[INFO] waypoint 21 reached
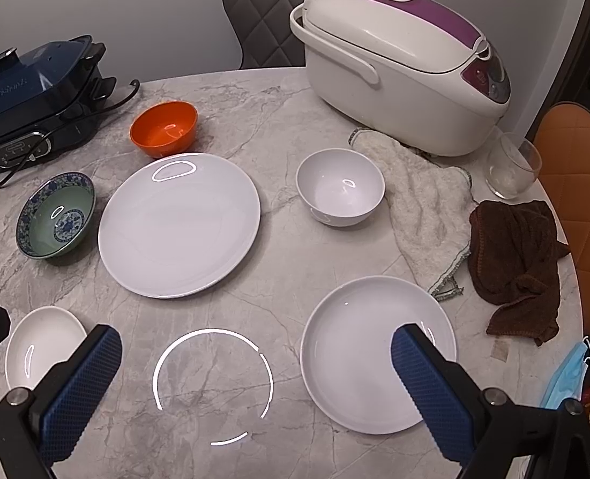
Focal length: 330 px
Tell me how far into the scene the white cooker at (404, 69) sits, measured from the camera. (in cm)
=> ~34.7 cm.
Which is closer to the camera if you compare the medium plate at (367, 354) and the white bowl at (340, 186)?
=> The medium plate.
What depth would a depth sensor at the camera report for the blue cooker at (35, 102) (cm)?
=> ~38.4 cm.
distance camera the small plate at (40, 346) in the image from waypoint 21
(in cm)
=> ~32.4 cm.
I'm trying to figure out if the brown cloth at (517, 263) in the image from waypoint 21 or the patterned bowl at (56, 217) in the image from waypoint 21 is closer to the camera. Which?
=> The brown cloth.
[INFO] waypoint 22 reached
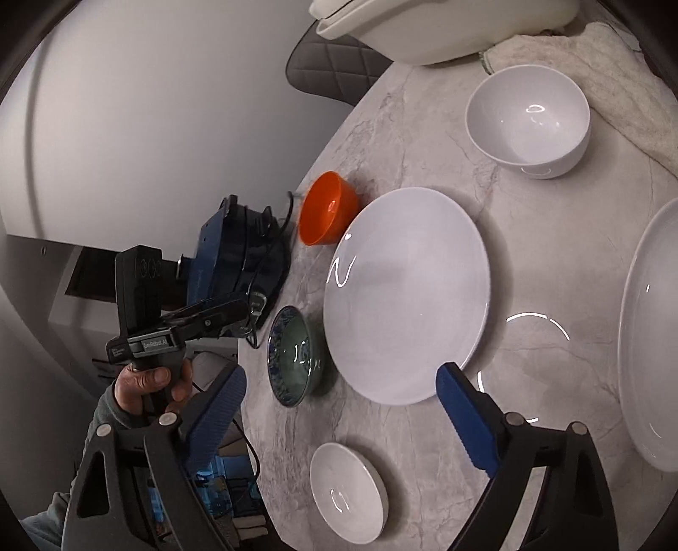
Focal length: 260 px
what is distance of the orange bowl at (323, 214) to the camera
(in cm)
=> ~41.9 cm.
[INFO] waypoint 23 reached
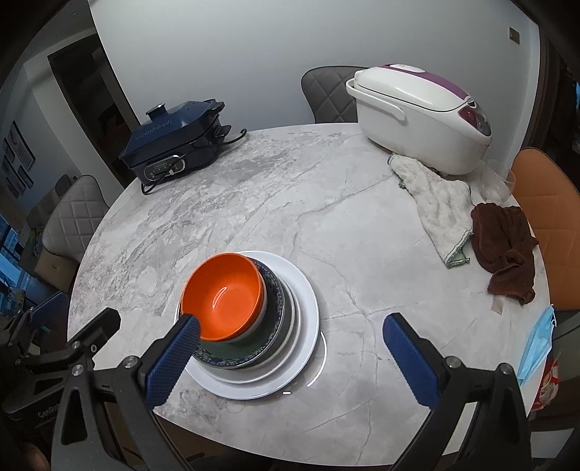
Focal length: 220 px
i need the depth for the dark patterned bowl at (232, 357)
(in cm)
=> ~23.8 cm.
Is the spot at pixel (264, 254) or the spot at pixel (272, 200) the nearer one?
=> The spot at pixel (264, 254).
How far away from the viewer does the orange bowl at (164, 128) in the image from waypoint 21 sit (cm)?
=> ~50.4 cm.
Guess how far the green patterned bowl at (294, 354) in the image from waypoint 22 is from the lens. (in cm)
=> ~43.3 cm.
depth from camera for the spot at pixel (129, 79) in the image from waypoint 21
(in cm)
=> ~94.5 cm.
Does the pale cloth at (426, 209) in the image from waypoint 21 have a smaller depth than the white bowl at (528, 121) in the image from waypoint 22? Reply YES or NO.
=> NO.
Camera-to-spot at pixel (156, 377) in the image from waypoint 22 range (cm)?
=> ~20.4 cm.
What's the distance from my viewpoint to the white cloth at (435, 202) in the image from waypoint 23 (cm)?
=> ~32.7 cm.
